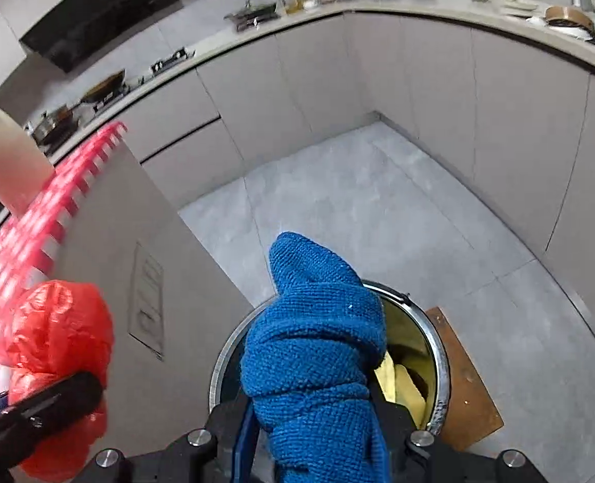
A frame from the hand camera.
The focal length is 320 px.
Please report the distance between the lens and the bunched blue cloth seen at column 315, row 369.
0.09 metres.
What's the depth of the round metal trash bin seen at column 439, row 369 in this frame?
0.24 metres.
Given the counter seen at column 484, row 97 and the brown board seen at column 469, row 384, return the one farther from the camera.
The counter.
